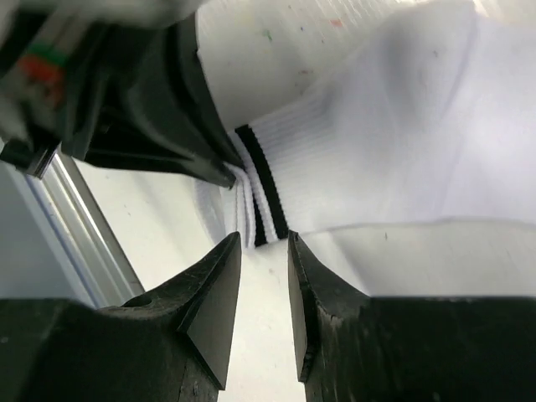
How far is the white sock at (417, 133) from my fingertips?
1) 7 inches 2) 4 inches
2)
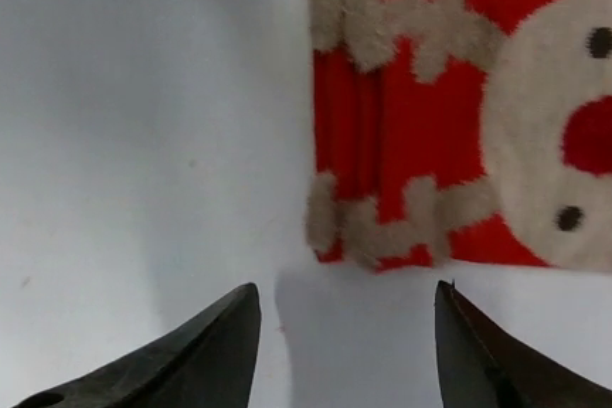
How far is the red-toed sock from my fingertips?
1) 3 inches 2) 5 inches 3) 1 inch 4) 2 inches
1)
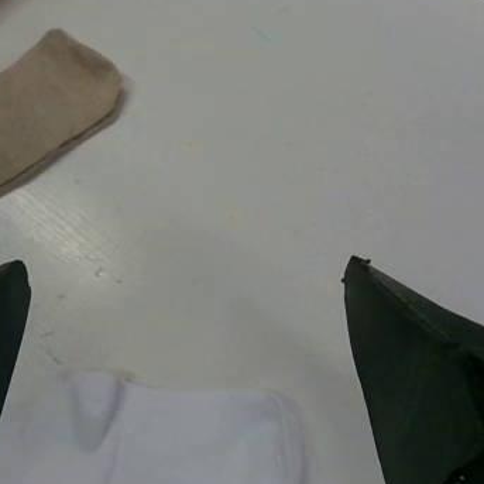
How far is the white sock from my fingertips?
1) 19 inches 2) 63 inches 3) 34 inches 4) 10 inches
4)
